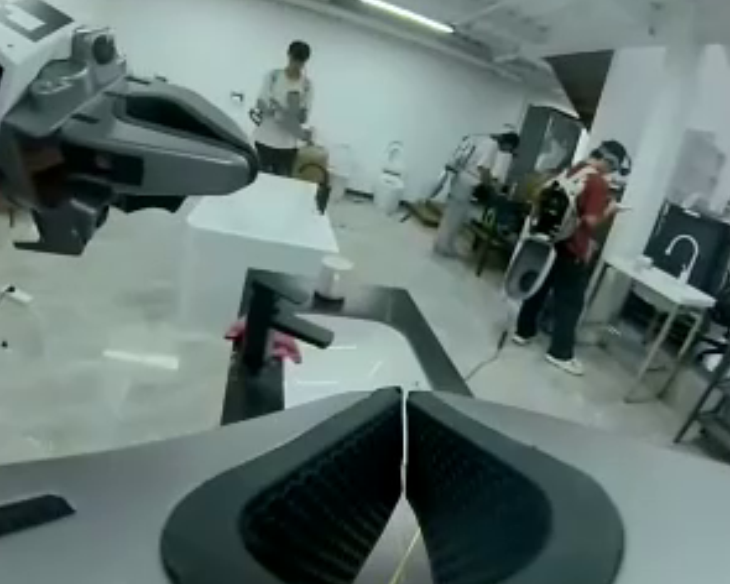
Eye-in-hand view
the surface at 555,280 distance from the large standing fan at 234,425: large standing fan not found
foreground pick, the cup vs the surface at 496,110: the cup
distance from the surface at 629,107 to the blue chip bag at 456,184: no blue chip bag in this image
